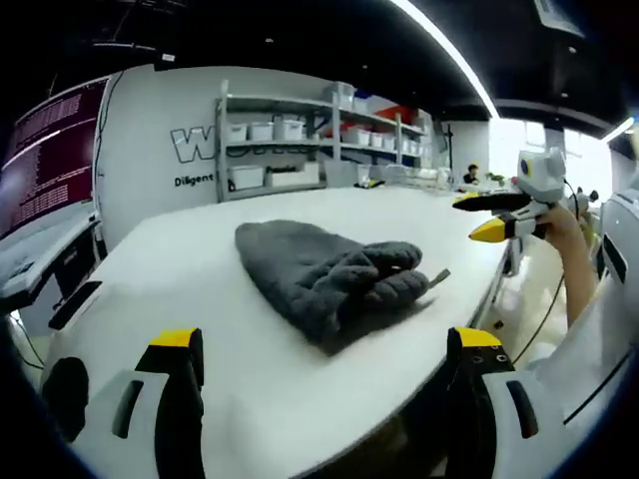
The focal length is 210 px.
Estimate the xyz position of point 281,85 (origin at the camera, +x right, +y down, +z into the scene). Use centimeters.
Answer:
(-66.4, -239.4, 259.8)

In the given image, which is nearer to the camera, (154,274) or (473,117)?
(154,274)

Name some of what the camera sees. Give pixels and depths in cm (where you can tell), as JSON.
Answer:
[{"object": "white table", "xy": [200, 268], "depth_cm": 31.7}, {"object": "gray towel", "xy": [325, 274]}]

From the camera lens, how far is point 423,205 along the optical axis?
836 millimetres

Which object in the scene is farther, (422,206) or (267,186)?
(267,186)

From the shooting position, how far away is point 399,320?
0.647ft

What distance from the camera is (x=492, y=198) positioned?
25.6 cm

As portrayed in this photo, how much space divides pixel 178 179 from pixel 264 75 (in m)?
1.978

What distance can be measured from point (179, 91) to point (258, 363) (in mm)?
3150

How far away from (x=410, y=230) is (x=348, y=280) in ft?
1.220

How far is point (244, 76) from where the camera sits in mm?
2227

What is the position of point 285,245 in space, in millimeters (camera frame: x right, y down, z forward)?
(-59, 10, 320)

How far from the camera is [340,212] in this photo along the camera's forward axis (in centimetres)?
69.9

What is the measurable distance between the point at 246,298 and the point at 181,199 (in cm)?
267.8

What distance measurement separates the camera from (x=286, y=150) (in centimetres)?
295.2

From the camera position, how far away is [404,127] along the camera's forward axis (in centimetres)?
372.8

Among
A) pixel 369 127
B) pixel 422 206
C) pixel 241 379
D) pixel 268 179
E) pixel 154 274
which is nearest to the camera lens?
pixel 241 379

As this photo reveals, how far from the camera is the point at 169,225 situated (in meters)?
0.661
